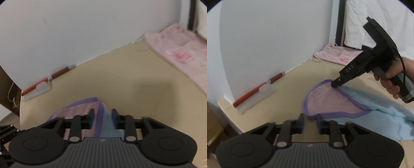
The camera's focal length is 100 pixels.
(1) The beige table seen at [289, 90] nearer to the lens than the spot at pixel [321, 43]? Write 1 for yes and 0 for no.
Solution: 1
(2) Tell me the distance between the camera and the blue garment seen at [379, 103].
Solution: 7.5 inches
(3) Depth ordering question: the spot at pixel [333, 99] in front of the spot at pixel [367, 121] relative to the camera? Write 1 for yes and 0 for no.
Solution: 0
(4) What is the direct line distance between the spot at pixel [342, 78] and the blue garment seen at [379, 103]?
Solution: 4.4 inches
(5) I need the depth offset of the spot at pixel [334, 15] relative to the spot at pixel [317, 74], please.
Solution: 11.7 inches
